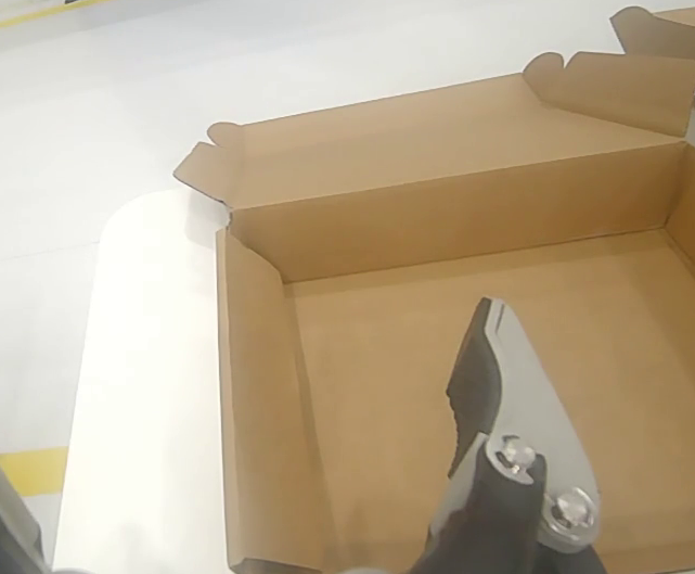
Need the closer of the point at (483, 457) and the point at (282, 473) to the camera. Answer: The point at (483, 457).
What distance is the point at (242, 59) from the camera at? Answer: 79.6 inches.
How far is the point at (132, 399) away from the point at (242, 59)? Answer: 77.4 inches.
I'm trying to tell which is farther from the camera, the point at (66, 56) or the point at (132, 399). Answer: The point at (66, 56).
